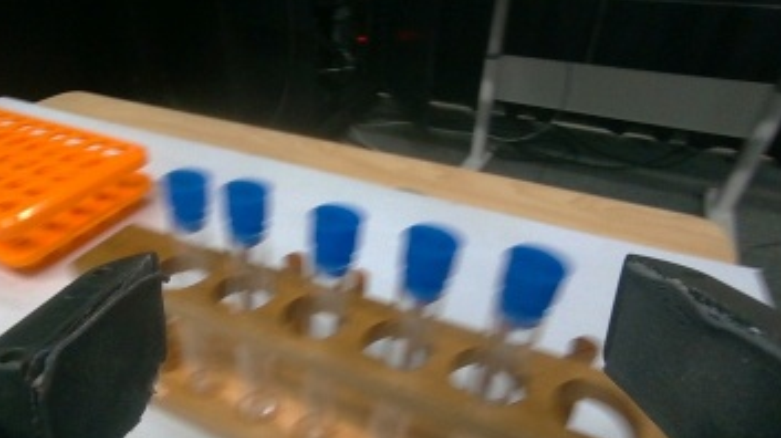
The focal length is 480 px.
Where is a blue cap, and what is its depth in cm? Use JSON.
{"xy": [432, 242], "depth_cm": 13.3}
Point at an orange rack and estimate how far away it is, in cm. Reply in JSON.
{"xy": [3, 178], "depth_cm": 34.1}
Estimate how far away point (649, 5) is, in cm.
153.5
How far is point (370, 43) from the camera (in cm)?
207.8
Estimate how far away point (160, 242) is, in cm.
20.4
